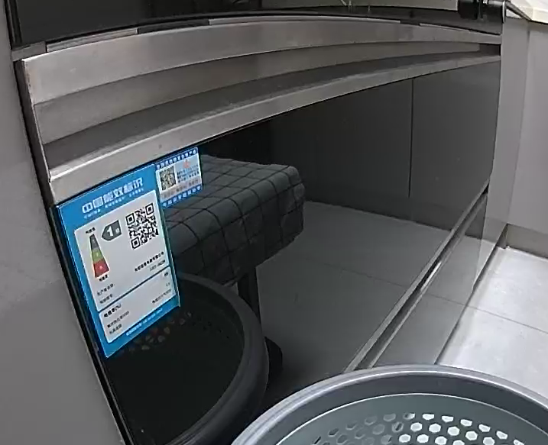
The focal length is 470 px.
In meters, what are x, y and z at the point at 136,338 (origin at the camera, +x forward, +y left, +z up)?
(0.188, 0.059, -0.048)

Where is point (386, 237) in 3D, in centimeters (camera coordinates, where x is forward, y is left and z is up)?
(43.1, -10.4, -1.1)

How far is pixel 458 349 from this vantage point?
986 millimetres

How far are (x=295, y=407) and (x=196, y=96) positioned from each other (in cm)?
19.1

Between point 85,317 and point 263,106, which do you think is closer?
point 85,317

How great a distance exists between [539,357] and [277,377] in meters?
0.899

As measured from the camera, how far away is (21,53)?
126 mm

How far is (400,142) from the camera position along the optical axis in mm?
414

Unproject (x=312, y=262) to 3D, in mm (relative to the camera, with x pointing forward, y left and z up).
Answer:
(317, -26, -27)

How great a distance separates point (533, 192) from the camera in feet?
4.293

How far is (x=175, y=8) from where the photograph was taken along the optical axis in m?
0.176

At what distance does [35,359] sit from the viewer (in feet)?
0.492

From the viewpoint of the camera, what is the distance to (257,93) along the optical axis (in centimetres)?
23.9

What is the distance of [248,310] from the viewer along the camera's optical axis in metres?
0.263

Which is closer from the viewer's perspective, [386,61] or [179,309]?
[179,309]

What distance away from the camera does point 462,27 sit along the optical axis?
544mm

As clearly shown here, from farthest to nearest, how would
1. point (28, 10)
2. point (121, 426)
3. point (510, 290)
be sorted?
point (510, 290) > point (121, 426) > point (28, 10)

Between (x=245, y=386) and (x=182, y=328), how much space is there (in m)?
0.088

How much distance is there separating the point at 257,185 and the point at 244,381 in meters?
0.122

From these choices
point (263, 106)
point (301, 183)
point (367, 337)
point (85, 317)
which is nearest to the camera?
point (85, 317)

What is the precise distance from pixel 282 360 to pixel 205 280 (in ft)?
0.389

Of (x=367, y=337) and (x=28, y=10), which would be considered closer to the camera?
(x=28, y=10)

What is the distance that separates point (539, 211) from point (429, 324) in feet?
2.908
